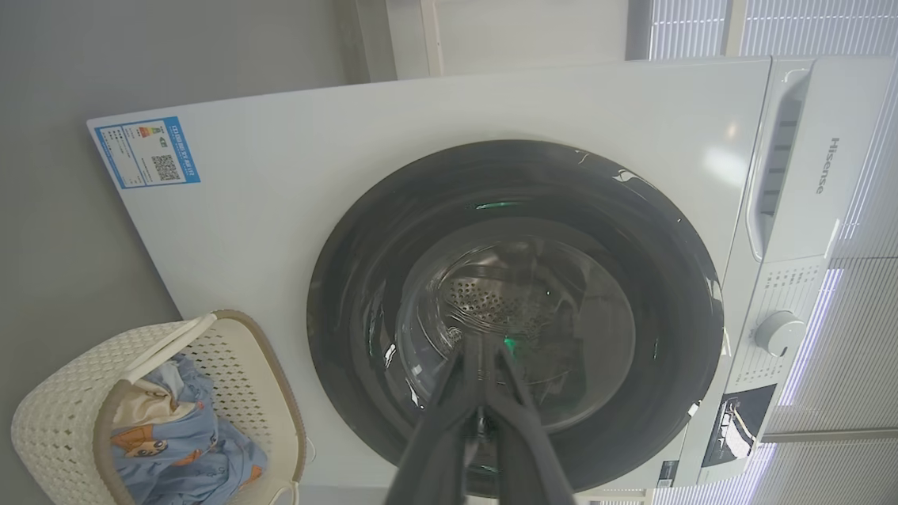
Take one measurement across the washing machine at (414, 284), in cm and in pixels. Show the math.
Real size ≈ 80.9 cm
Endpoints: (170, 295), (825, 267)
Size in pixels = √((825 − 170)² + (295 − 267)²) = 656 px
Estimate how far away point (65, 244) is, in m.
0.396
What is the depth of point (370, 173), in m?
0.410
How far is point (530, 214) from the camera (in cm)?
41.5
